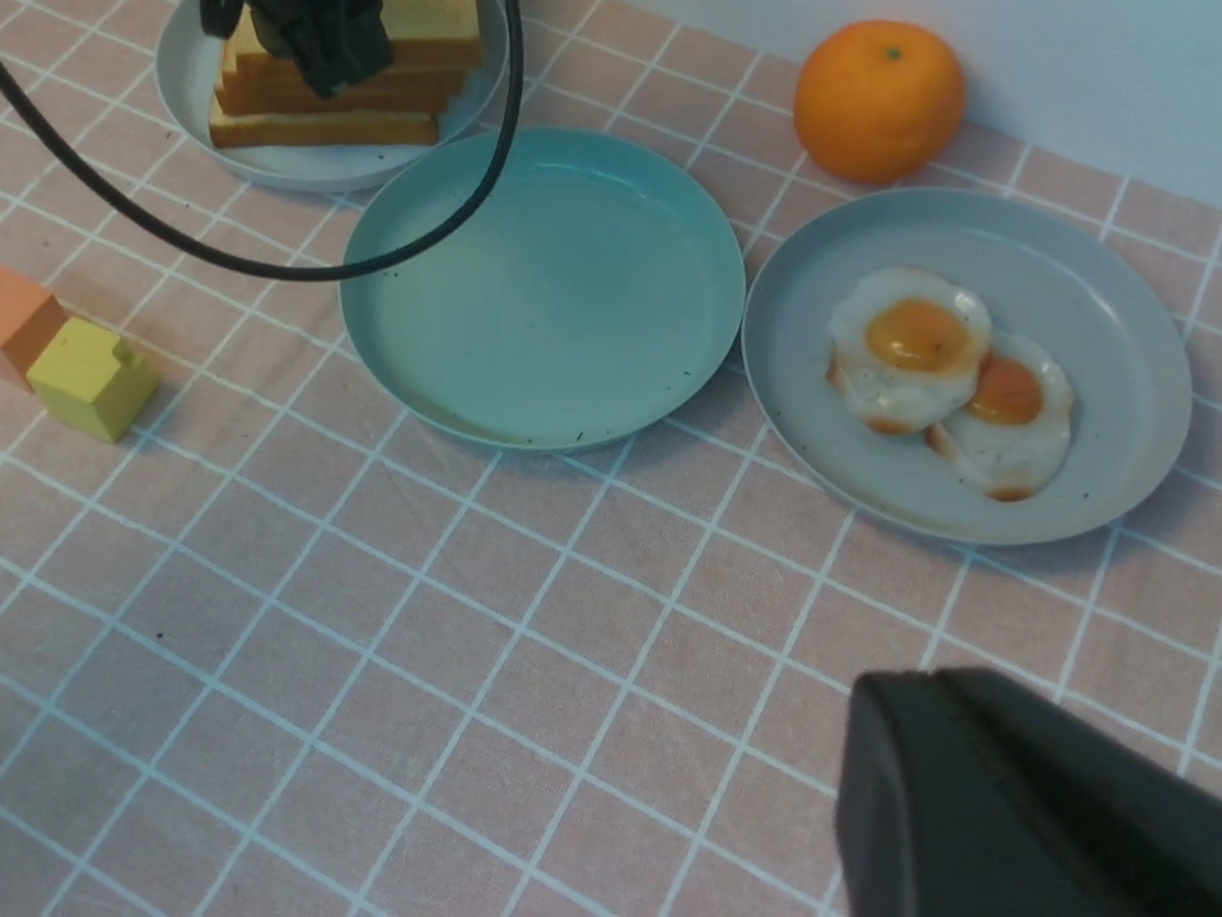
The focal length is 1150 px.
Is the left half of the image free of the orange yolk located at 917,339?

Yes.

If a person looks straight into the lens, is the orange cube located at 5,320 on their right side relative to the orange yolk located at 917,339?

Yes.

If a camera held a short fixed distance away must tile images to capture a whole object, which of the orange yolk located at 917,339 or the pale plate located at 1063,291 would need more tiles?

The pale plate.

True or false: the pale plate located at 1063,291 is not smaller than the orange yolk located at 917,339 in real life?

True.

